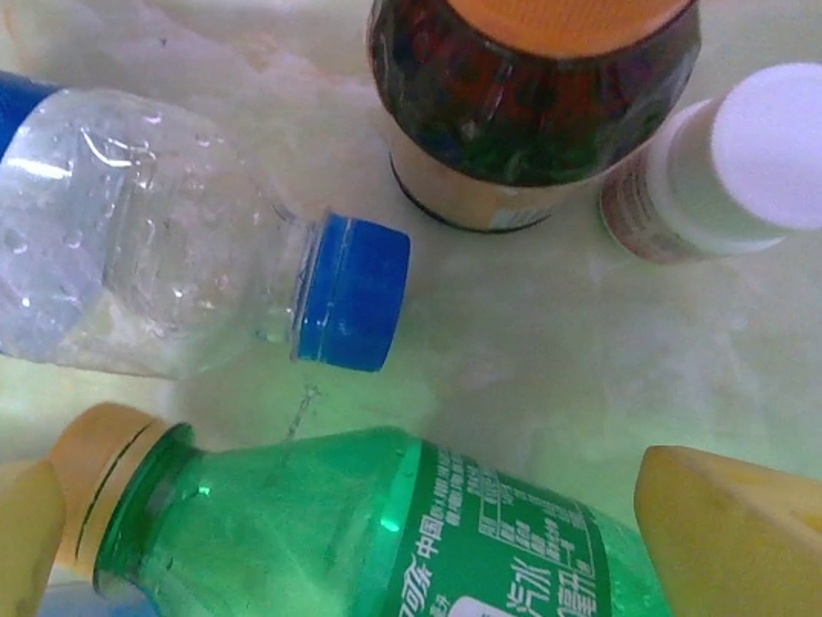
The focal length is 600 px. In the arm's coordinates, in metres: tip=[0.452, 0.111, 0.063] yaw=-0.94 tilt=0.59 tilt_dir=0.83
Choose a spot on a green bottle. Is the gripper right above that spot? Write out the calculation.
Green bottle: at (378, 533)
Going straight down, the gripper lands at: (348, 483)
Offset right in the image ~ 0.004 m
Offset up in the image ~ -0.006 m
Image right, in the arm's axes = (cos(yaw), sin(yaw)) = (cos(-0.94), sin(-0.94)) = (0.590, -0.808)
Image up, in the arm's axes = (-sin(yaw), cos(yaw)) = (0.808, 0.590)
Move = offset right * image right + offset up * image up = 0.004 * (0.590, -0.808) + (-0.006) * (0.808, 0.590) = (-0.002, -0.007) m
New position = tip + move = (0.452, 0.111) + (-0.002, -0.007) = (0.450, 0.104) m
Distance to move = sqrt((-0.002)**2 + (-0.007)**2) = 0.007 m
Lined up (within 0.02 m)? 0.007 < 0.02, so yes
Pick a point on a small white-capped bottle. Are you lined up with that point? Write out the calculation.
Small white-capped bottle: at (723, 181)
Going straight down, the gripper lands at: (348, 483)
Offset right in the image ~ 0.059 m
Offset up in the image ~ 0.045 m
Image right, in the arm's axes = (cos(yaw), sin(yaw)) = (cos(-0.94), sin(-0.94)) = (0.590, -0.808)
Image up, in the arm's axes = (-sin(yaw), cos(yaw)) = (0.808, 0.590)
Move = offset right * image right + offset up * image up = 0.059 * (0.590, -0.808) + 0.045 * (0.808, 0.590) = (0.071, -0.021) m
New position = tip + move = (0.452, 0.111) + (0.071, -0.021) = (0.523, 0.090) m
Distance to move = sqrt(0.071**2 + (-0.021)**2) = 0.074 m
Lined up (within 0.02 m)? 0.074 >= 0.02, so no
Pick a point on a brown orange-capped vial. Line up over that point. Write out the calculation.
Brown orange-capped vial: at (547, 51)
Going straight down, the gripper lands at: (348, 483)
Offset right in the image ~ 0.026 m
Offset up in the image ~ 0.051 m
Image right, in the arm's axes = (cos(yaw), sin(yaw)) = (cos(-0.94), sin(-0.94)) = (0.590, -0.808)
Image up, in the arm's axes = (-sin(yaw), cos(yaw)) = (0.808, 0.590)
Move = offset right * image right + offset up * image up = 0.026 * (0.590, -0.808) + 0.051 * (0.808, 0.590) = (0.057, 0.009) m
New position = tip + move = (0.452, 0.111) + (0.057, 0.009) = (0.509, 0.120) m
Distance to move = sqrt(0.057**2 + 0.009**2) = 0.058 m
Lined up already (within 0.02 m)? 0.058 >= 0.02, so no
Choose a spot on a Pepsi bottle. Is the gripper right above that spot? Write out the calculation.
Pepsi bottle: at (72, 242)
Going straight down, the gripper lands at: (348, 483)
Offset right in the image ~ -0.045 m
Offset up in the image ~ 0.040 m
Image right, in the arm's axes = (cos(yaw), sin(yaw)) = (cos(-0.94), sin(-0.94)) = (0.590, -0.808)
Image up, in the arm's axes = (-sin(yaw), cos(yaw)) = (0.808, 0.590)
Move = offset right * image right + offset up * image up = -0.045 * (0.590, -0.808) + 0.040 * (0.808, 0.590) = (0.006, 0.060) m
New position = tip + move = (0.452, 0.111) + (0.006, 0.060) = (0.458, 0.171) m
Distance to move = sqrt(0.006**2 + 0.060**2) = 0.060 m
Lined up (within 0.02 m)? 0.060 >= 0.02, so no
